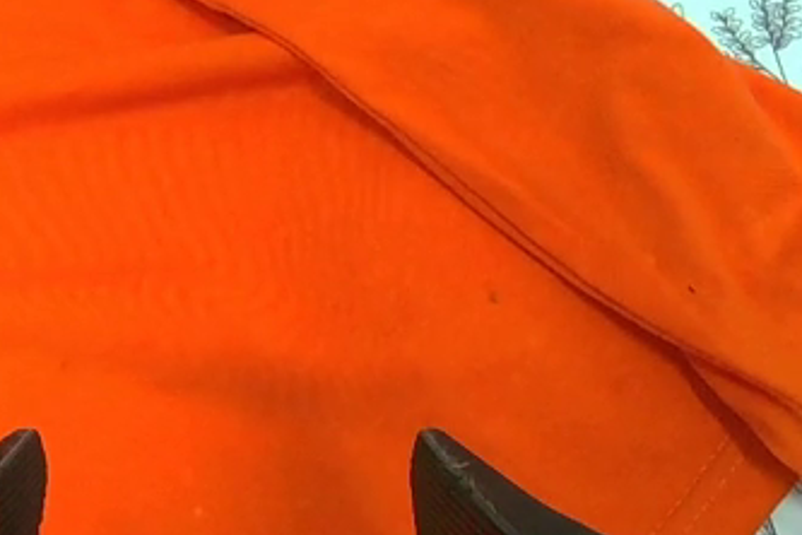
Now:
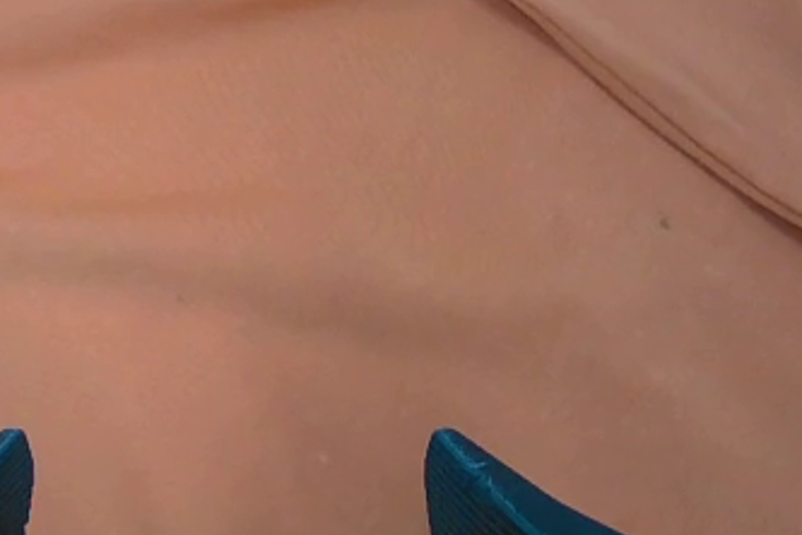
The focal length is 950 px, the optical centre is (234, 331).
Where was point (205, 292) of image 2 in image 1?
[88, 360]
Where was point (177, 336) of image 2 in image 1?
[61, 401]
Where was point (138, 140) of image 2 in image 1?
[23, 217]
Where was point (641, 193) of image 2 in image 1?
[474, 273]
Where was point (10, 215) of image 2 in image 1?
out of view
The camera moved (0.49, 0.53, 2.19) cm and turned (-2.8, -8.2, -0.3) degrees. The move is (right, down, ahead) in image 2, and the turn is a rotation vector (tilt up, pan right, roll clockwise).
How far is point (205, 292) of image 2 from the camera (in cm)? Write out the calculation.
In image 1: (88, 360)
Lens distortion: small
Without the rotation = (88, 360) rotated by (2.8, 8.2, 0.3) degrees = (225, 313)
Parallax in y = 313 − 292 = 21 px
Pixels from centre = 313 − 331 = -18 px
Depth = (focal length × move down − pixels from centre × move ahead) / parallax = (950 × 0.53 − (-18) × 2.19) / 21 = (503.5 − (-39.42)) / 21 = 542.92 / 21 = 25.9 cm
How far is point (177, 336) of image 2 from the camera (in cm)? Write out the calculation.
In image 1: (61, 401)
Lens distortion: small
Without the rotation = (61, 401) rotated by (2.8, 8.2, 0.3) degrees = (199, 353)
Parallax in x = 199 − 177 = 22 px
Pixels from centre = 199 − 234 = -35 px
Depth = (focal length × move right − pixels from centre × move ahead) / parallax = (950 × 0.49 − (-35) × 2.19) / 22 = (465.5 − (-76.65)) / 22 = 542.15 / 22 = 24.6 cm
